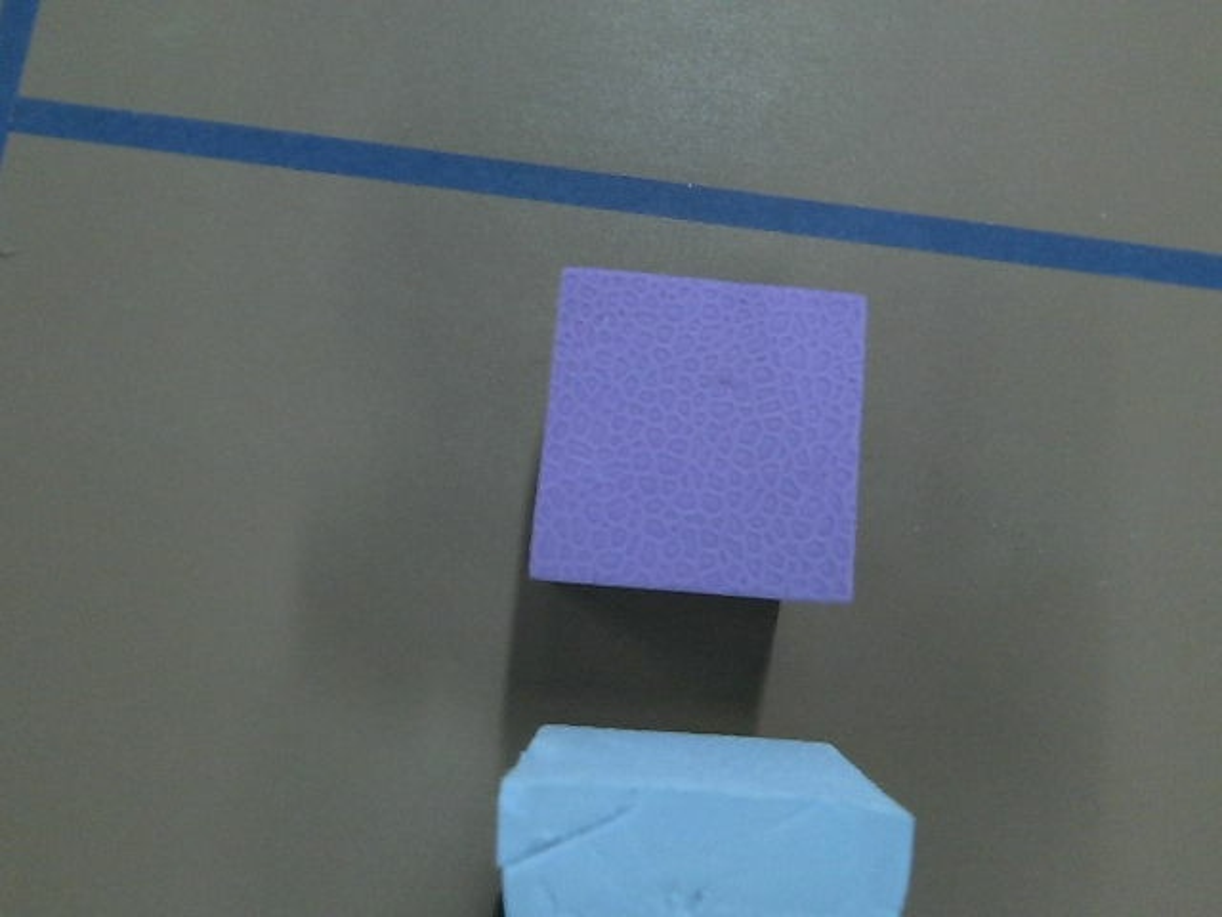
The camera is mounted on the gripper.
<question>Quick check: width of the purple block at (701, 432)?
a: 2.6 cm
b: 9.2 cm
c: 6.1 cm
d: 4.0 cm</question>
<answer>c</answer>
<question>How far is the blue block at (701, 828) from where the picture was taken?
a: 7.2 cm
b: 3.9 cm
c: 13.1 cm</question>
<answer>c</answer>
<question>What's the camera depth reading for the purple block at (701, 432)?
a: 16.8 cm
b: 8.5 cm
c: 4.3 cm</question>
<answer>a</answer>
